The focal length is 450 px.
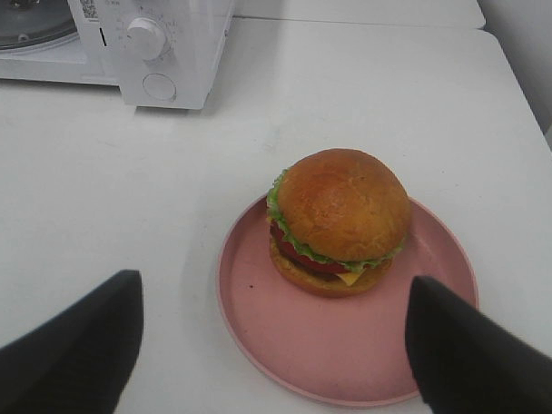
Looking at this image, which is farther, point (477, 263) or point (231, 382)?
point (477, 263)

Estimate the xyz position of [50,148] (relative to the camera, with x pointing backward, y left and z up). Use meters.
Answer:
(-0.494, 0.244, 0.064)

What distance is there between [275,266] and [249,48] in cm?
35.5

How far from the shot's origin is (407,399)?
12.20 inches

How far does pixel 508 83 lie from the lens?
569 mm

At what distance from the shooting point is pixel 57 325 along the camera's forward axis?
91 mm

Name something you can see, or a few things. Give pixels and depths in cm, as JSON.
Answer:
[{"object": "pink plate", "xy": [289, 335], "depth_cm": 35.7}, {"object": "burger", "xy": [338, 219], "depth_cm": 33.1}]

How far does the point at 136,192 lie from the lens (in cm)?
45.2

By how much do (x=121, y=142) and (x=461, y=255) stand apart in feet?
1.194

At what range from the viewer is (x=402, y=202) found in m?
0.347

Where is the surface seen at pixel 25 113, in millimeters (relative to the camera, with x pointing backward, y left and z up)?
(-531, 291, 109)

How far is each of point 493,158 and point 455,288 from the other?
42.9 centimetres

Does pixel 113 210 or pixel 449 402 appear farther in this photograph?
pixel 113 210

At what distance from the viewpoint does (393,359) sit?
1.128 ft

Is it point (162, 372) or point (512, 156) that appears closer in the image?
point (162, 372)

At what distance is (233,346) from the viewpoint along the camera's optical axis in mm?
352

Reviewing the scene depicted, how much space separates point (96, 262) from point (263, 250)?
0.146 m

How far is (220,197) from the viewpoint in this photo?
44.8 centimetres
